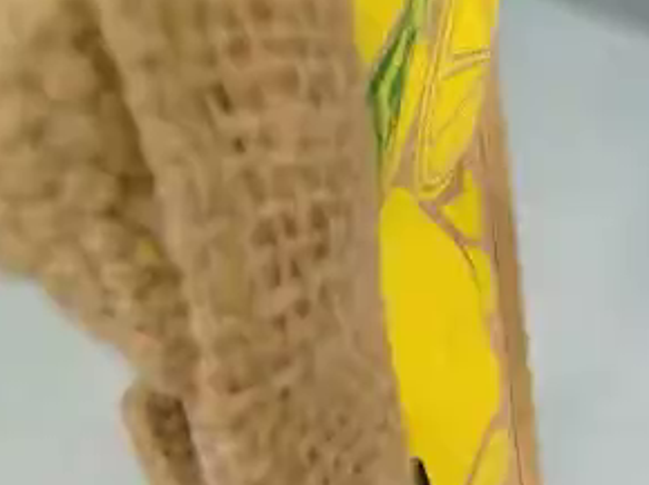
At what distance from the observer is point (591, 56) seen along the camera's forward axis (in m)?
0.90

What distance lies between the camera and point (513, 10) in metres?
0.91

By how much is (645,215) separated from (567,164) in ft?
0.51

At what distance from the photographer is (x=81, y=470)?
1.01 m

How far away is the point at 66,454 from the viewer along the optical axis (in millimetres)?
1019

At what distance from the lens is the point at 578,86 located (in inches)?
35.31

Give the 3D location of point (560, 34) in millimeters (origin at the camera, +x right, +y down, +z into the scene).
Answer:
(371, -318, 901)

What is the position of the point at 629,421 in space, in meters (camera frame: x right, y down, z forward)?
(0.540, 0.312, 0.877)

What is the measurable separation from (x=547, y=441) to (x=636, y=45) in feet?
2.16

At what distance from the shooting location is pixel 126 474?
1.00m

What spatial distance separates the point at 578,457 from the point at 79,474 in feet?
3.15

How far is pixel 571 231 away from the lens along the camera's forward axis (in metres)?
0.90

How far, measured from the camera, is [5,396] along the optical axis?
1036 mm

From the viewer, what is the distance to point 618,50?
88.9 cm

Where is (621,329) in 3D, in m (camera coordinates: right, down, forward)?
(0.507, 0.148, 0.882)
